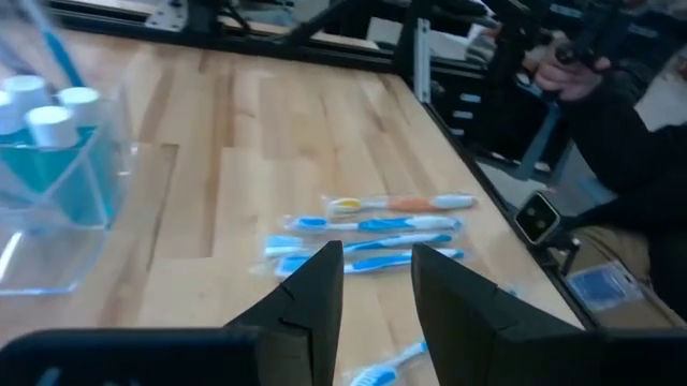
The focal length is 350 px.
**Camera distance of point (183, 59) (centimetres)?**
Roughly 57.8 cm.

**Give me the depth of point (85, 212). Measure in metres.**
Roughly 0.279 m.

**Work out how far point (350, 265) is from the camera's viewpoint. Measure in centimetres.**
Roughly 32.7 cm.

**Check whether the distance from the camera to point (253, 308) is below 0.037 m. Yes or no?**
No.

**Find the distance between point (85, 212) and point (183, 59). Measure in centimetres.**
Roughly 39.0 cm.

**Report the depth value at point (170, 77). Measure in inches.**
Roughly 20.6 in.

